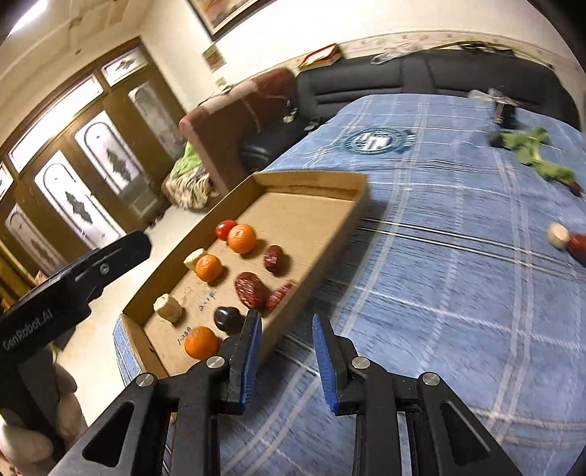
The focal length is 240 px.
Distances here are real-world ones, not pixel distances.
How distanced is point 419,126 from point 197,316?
0.500 m

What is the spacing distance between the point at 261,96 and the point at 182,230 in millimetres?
1527

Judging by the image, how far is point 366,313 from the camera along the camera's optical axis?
0.182 metres

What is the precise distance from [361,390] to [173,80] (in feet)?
12.350

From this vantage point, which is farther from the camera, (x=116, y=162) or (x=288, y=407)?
(x=116, y=162)

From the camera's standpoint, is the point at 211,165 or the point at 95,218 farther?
the point at 95,218

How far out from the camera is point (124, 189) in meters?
2.514

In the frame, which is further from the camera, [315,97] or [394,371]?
[315,97]

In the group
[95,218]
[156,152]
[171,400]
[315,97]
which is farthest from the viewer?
[156,152]

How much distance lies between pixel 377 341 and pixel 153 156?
3.450 m

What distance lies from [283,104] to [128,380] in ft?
5.973

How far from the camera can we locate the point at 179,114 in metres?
2.813

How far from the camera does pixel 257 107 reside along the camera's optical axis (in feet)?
4.827

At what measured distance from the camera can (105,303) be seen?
1.981 meters

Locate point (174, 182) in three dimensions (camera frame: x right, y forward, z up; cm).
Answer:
(-124.7, 223.3, 60.4)

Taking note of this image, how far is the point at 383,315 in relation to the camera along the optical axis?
6.89 inches

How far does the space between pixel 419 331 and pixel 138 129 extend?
351.0 cm

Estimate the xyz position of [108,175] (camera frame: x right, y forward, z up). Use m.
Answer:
(-2.368, 2.291, 0.869)

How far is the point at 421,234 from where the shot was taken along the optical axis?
21.6 centimetres

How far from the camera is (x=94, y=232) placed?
2271 mm

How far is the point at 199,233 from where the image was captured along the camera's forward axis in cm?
32.6

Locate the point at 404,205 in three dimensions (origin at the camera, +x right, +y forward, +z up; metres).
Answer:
(0.131, 0.254, 0.040)

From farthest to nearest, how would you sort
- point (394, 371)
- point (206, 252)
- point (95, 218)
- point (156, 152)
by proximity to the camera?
point (156, 152), point (95, 218), point (206, 252), point (394, 371)
